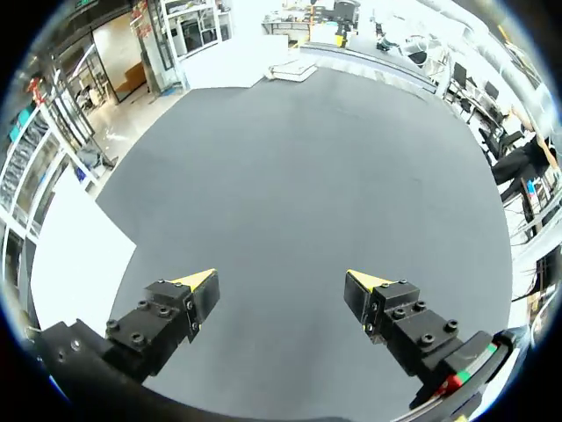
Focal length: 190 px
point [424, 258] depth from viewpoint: 0.255 m
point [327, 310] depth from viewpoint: 0.235 m
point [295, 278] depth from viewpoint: 0.261 m
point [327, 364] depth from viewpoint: 0.192 m
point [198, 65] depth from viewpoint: 0.498 m
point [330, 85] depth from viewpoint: 0.557 m
